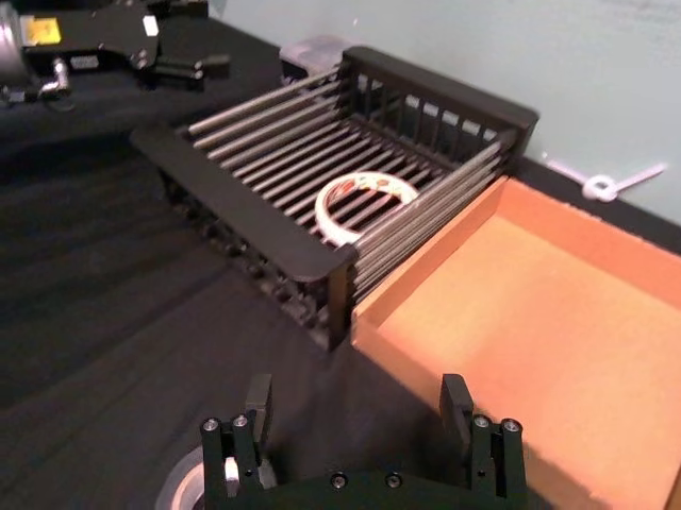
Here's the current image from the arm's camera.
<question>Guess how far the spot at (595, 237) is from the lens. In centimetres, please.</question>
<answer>33.5 centimetres or so.</answer>
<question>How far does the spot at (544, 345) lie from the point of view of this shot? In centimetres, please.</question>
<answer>Looks like 29.3 centimetres.</answer>
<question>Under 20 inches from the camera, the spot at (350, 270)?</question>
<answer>yes</answer>
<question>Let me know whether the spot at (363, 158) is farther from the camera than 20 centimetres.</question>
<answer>yes</answer>
